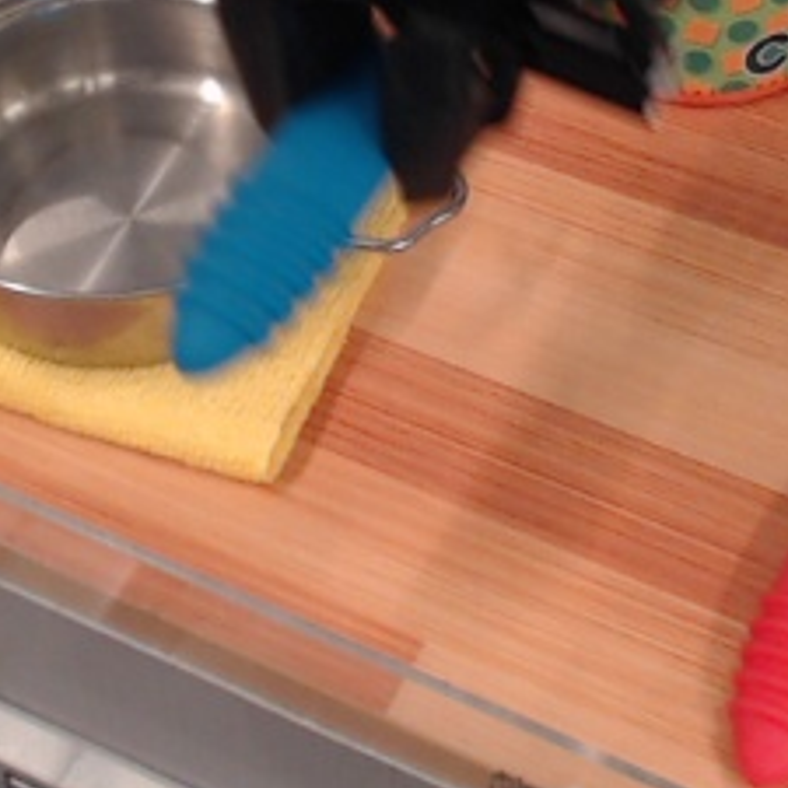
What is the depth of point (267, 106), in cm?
37.2
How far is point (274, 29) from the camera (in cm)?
35.2
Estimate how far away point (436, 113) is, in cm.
34.5
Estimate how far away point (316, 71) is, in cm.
37.3
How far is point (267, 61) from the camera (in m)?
0.36
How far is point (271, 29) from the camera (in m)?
0.35
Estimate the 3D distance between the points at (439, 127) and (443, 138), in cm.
0.3
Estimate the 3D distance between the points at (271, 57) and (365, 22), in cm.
3.0
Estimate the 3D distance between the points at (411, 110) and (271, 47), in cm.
2.7
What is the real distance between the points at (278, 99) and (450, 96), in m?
0.04
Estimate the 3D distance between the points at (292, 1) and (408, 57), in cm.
2.5
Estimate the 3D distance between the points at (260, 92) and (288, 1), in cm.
2.5
